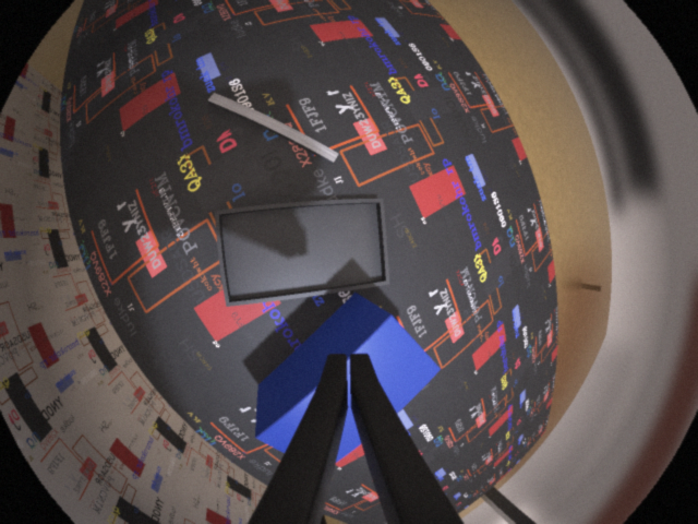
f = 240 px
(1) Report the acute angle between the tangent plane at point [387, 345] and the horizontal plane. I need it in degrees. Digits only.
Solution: 0
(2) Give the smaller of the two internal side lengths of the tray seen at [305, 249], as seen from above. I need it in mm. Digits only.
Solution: 69
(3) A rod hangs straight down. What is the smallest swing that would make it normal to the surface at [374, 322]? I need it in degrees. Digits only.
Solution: 89
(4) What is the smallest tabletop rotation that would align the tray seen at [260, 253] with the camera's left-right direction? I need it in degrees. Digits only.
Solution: 5
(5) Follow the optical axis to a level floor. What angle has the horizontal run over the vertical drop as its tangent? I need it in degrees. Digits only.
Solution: 18
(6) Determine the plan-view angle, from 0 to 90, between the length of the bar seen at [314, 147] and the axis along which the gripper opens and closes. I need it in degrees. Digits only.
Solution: 29
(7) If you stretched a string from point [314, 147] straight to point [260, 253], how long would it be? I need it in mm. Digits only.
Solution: 100
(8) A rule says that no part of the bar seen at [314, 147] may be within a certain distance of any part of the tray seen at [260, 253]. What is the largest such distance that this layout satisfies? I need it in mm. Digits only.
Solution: 34
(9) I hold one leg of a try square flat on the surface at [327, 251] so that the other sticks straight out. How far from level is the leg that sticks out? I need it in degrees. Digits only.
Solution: 90
